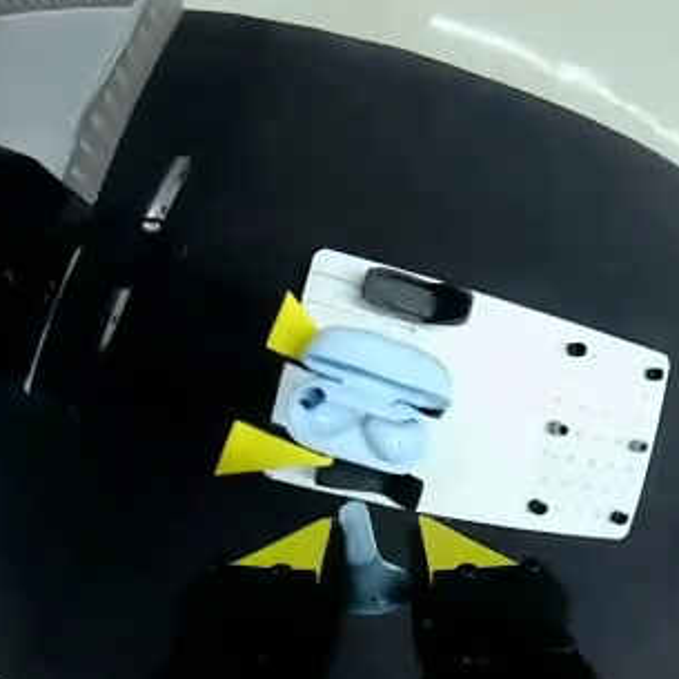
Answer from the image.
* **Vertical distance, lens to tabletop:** 31 cm.
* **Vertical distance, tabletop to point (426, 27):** 0 cm.
